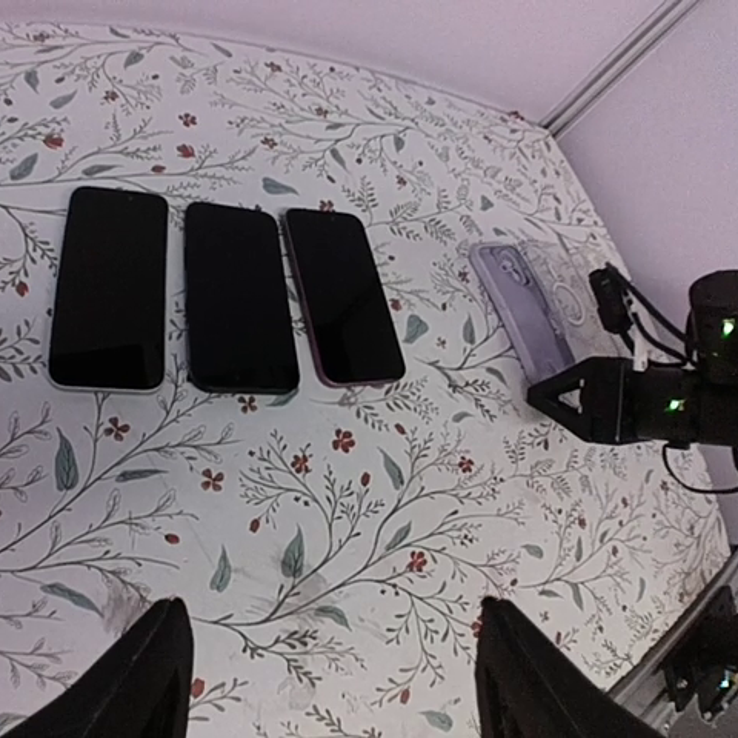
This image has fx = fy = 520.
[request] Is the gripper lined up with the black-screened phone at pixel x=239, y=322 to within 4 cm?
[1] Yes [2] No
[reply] 2
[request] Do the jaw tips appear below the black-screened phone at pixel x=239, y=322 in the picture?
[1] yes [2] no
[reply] 1
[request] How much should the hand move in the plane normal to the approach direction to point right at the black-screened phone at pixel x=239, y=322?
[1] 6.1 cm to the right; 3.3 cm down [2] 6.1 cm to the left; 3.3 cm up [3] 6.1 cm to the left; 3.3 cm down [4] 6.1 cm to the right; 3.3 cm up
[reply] 3
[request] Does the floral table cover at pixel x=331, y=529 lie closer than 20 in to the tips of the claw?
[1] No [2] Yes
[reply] 2
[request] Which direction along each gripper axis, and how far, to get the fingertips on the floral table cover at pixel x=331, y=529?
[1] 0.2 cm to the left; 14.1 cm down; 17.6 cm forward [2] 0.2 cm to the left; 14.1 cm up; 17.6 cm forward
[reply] 1
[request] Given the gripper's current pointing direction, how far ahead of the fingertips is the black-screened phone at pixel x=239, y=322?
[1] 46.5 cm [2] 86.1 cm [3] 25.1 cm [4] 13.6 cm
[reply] 3
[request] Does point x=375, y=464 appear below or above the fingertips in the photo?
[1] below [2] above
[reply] 2
